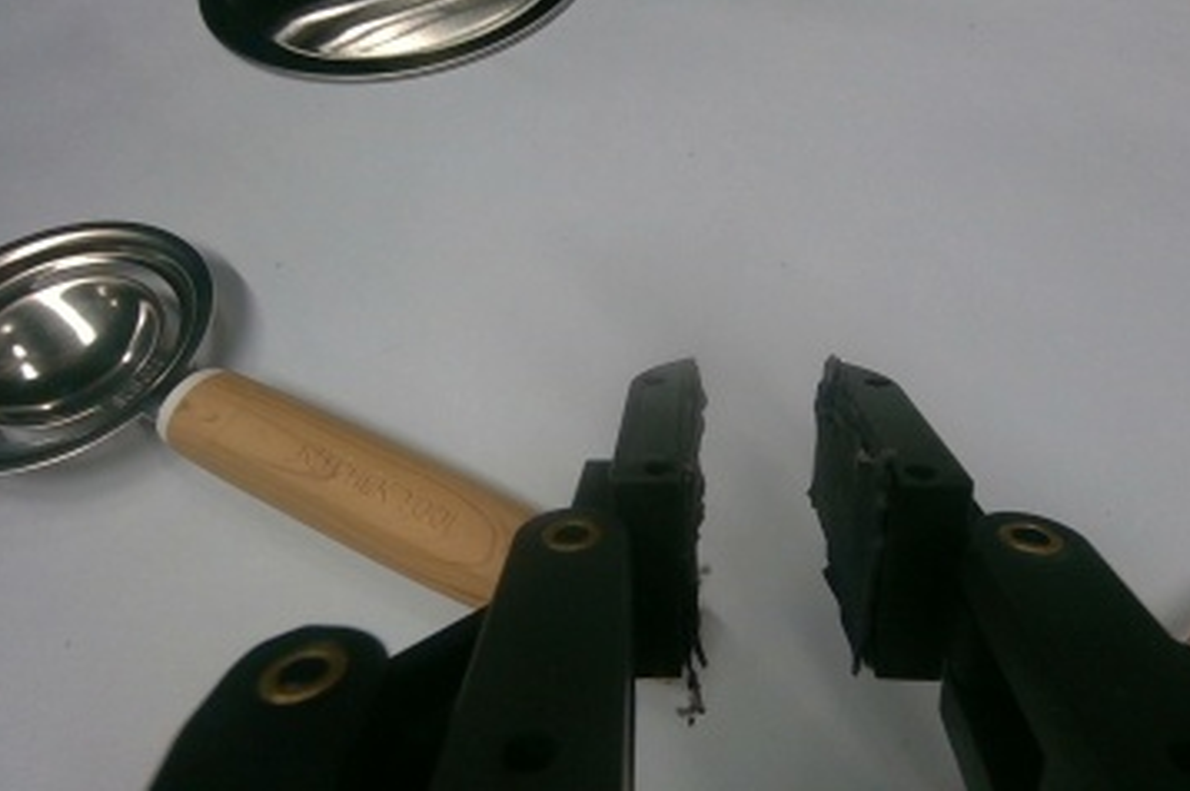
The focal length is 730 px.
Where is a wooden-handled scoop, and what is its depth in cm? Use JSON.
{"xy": [297, 476], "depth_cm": 14.7}
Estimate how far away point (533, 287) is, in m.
0.193
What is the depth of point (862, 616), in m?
0.082
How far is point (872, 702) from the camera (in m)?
0.141
